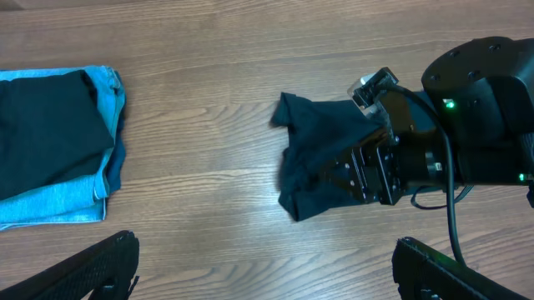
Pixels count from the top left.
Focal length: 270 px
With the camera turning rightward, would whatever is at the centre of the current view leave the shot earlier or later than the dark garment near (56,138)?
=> later
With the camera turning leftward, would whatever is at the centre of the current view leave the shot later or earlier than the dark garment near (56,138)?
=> earlier
